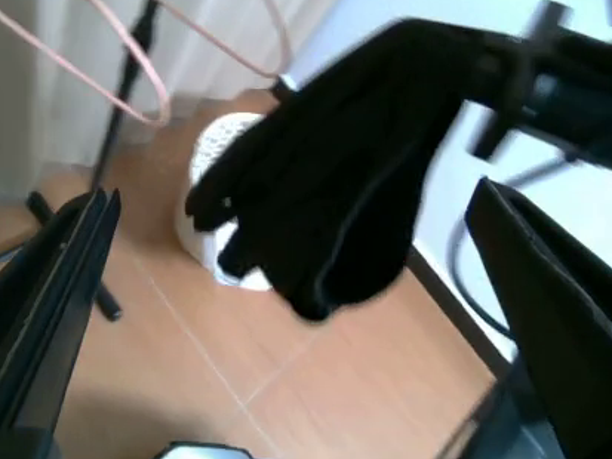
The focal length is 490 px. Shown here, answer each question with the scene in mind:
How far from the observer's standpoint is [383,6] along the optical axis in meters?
1.420

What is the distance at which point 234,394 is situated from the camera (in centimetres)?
130.8

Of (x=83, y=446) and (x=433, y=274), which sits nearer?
(x=83, y=446)

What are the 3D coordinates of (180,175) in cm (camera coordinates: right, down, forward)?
(-40.0, -17.2, 150.0)

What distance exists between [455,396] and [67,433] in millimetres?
1224

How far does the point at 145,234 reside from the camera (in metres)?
1.362

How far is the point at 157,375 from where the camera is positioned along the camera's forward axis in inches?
48.08

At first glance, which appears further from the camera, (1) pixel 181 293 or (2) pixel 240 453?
(1) pixel 181 293

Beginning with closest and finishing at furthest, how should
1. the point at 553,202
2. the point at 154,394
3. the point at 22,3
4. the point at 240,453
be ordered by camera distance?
the point at 22,3, the point at 240,453, the point at 154,394, the point at 553,202

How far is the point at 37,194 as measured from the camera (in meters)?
1.225

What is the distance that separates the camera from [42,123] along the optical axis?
1042 millimetres

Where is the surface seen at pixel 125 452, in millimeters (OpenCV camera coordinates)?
(-428, 528, 1113)

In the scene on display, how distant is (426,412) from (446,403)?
0.099 m

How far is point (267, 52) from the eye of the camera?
155.1cm

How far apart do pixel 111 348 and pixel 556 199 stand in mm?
1281

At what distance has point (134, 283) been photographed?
128.7 centimetres

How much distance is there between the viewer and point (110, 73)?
1007 millimetres

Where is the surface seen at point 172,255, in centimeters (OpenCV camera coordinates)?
(-38.8, 7.4, 137.9)

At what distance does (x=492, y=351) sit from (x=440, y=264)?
0.363m

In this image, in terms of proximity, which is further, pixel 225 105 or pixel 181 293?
pixel 225 105

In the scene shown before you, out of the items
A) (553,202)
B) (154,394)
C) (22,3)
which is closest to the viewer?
(22,3)

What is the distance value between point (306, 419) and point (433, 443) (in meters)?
0.459

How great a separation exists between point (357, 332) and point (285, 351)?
0.924 feet
